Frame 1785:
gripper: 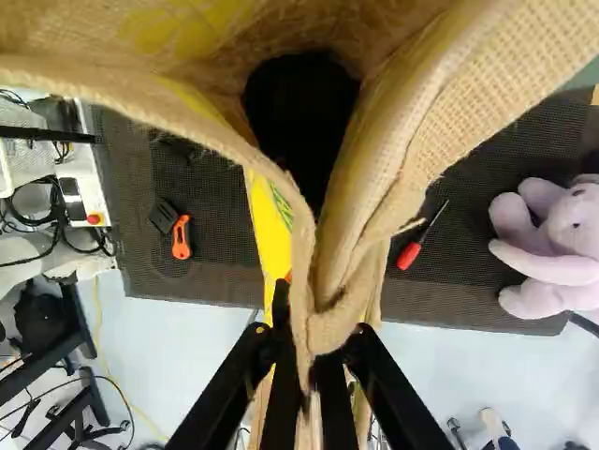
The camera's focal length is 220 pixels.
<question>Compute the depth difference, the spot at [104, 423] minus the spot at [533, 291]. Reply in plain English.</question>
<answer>Something like 118.7 centimeters.</answer>
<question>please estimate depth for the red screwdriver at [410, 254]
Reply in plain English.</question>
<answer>Approximately 46.4 centimeters.</answer>
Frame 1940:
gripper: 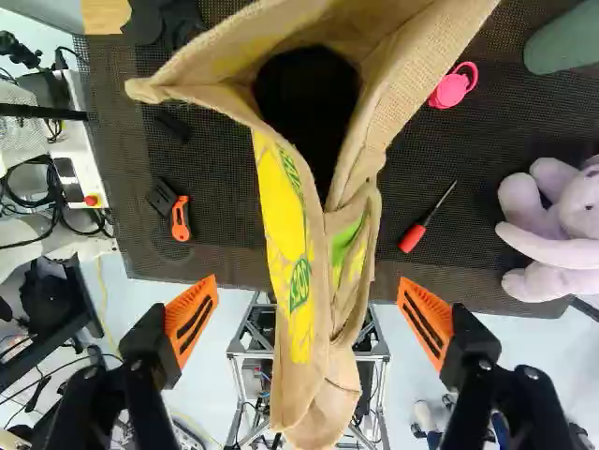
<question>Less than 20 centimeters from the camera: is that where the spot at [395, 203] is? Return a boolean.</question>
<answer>false</answer>
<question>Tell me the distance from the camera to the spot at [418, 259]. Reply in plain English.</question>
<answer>Roughly 50.3 centimeters.</answer>
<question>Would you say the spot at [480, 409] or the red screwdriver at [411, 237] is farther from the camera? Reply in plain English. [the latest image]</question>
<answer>The farther one is the red screwdriver at [411, 237].</answer>
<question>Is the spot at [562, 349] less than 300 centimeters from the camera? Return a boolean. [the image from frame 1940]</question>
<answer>true</answer>
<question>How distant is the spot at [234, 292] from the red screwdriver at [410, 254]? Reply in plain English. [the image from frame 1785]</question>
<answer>41.0 centimeters</answer>
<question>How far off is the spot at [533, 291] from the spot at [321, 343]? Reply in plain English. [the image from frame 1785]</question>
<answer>approx 53.3 centimeters</answer>
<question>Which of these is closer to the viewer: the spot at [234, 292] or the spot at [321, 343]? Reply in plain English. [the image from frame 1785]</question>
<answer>Should be the spot at [321, 343].</answer>
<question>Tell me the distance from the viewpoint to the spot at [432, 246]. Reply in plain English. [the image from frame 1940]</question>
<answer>49.0 centimeters, roughly.</answer>
